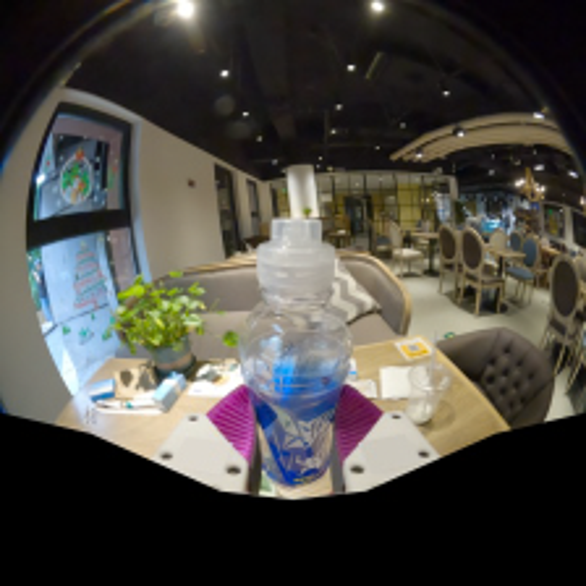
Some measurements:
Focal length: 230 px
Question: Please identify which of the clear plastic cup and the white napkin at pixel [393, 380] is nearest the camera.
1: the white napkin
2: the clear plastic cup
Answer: 2: the clear plastic cup

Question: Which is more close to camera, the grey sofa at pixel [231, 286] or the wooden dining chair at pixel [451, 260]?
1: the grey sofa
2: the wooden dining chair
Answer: 1: the grey sofa

